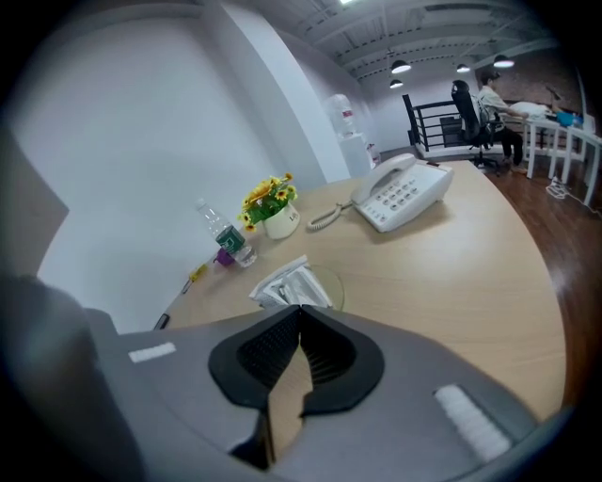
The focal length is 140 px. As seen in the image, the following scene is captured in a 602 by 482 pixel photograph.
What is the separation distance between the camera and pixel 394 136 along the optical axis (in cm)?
351.8

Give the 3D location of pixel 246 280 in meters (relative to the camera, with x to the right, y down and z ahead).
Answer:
(-0.147, 0.113, 0.355)

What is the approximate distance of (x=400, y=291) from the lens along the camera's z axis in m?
0.167

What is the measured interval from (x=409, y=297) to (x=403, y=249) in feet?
0.279

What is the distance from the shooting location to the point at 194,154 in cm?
54.8

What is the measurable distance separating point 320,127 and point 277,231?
1030 millimetres

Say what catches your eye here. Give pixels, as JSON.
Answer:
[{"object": "white packet", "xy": [287, 281]}]

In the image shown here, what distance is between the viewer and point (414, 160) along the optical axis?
0.266 m

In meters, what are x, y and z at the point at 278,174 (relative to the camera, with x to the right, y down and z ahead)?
(-0.170, -0.462, 0.980)

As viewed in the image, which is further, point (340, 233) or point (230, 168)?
point (230, 168)

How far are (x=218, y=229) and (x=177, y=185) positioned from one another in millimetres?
455

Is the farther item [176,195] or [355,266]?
[176,195]

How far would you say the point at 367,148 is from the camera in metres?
1.332

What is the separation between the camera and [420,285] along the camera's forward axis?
156 millimetres

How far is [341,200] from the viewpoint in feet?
1.417

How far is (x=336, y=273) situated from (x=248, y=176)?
2.643 feet

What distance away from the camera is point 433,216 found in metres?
0.219

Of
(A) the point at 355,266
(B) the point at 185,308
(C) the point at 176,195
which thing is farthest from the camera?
(C) the point at 176,195
